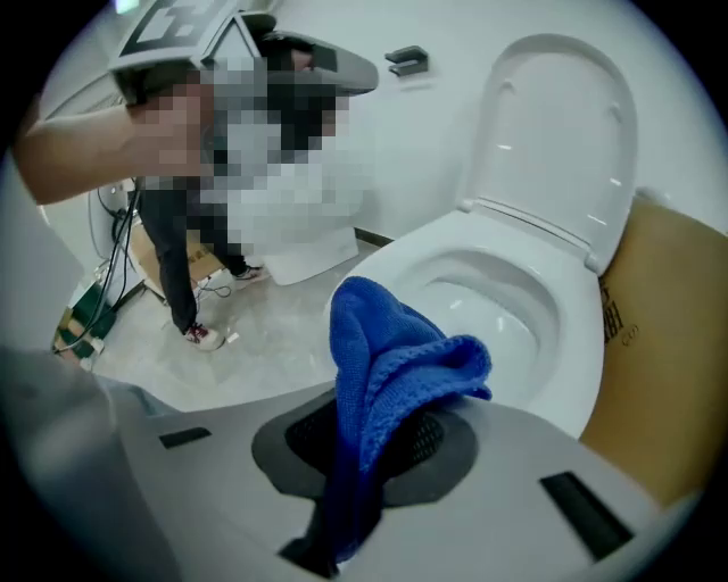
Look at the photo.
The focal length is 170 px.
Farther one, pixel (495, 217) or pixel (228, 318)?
Pixel (228, 318)
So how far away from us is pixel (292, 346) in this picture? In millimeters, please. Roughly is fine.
Approx. 667mm
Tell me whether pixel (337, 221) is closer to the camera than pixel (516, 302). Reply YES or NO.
NO
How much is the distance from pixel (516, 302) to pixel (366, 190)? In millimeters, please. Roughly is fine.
Approx. 1098mm
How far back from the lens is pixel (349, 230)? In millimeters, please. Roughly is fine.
Approx. 1085mm
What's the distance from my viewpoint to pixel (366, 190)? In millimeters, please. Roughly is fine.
Approx. 1068mm
